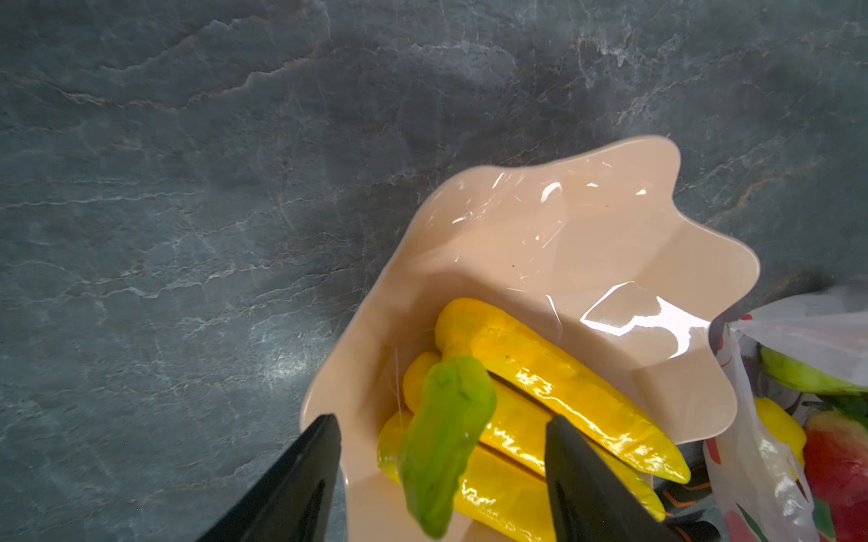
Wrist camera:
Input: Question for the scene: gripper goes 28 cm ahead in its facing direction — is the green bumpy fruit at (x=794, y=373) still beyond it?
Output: no
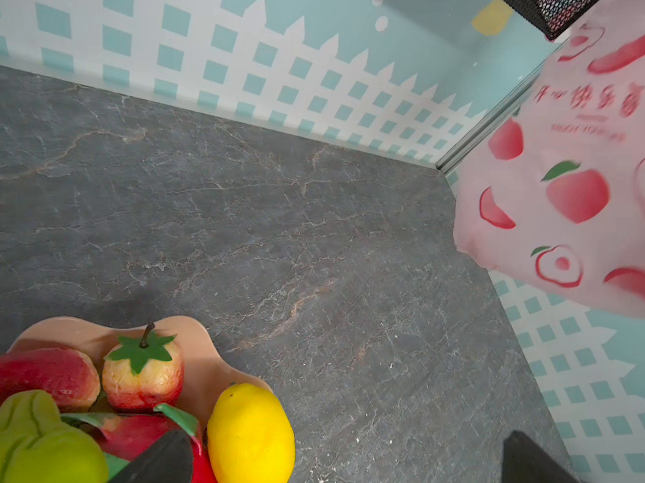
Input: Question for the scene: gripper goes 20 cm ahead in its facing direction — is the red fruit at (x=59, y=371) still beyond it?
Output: no
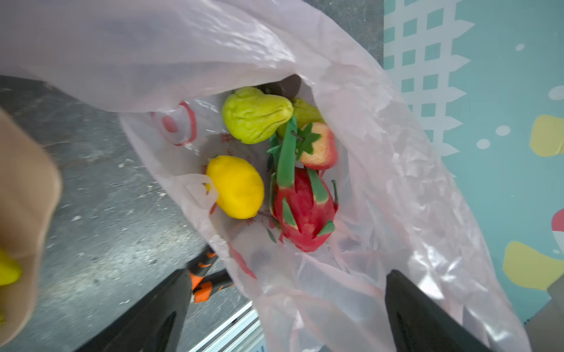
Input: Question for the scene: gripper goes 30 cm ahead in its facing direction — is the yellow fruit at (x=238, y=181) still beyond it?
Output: no
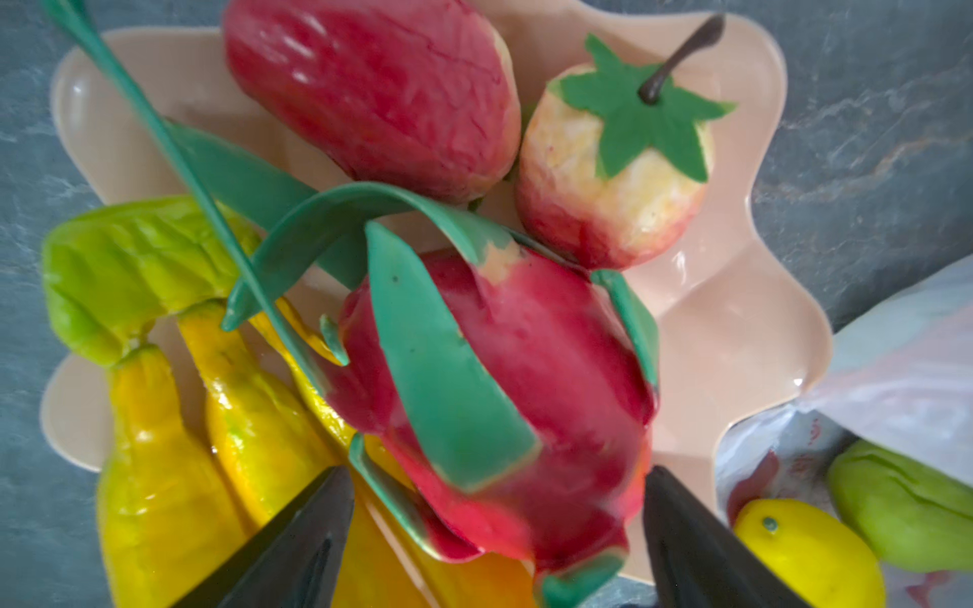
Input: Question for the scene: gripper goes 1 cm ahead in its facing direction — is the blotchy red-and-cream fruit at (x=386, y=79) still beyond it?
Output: yes
